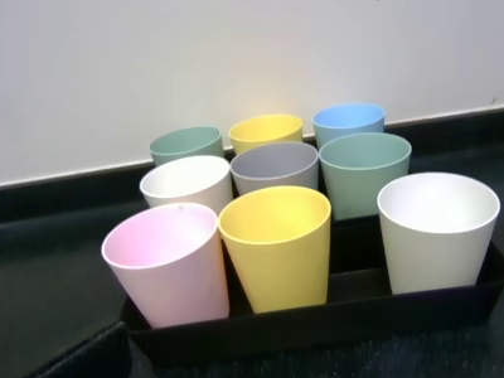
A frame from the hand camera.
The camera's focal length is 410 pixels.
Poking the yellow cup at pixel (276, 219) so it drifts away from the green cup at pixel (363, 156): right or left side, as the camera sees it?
Right.
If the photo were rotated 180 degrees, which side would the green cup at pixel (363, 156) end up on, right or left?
Left.
